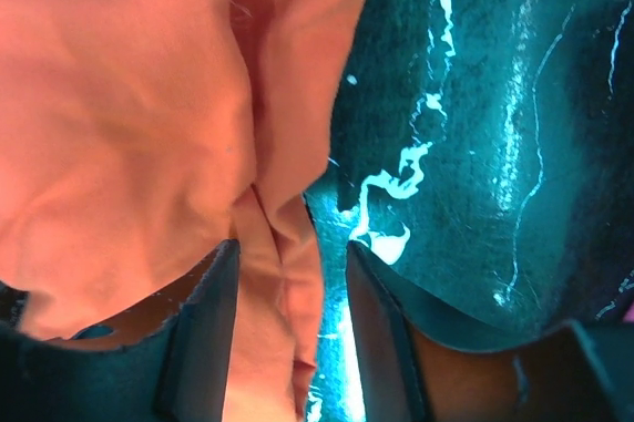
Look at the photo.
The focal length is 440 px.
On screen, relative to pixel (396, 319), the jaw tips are higher.
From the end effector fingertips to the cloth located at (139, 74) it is 2.9 inches.
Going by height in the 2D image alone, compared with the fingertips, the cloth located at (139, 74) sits higher.
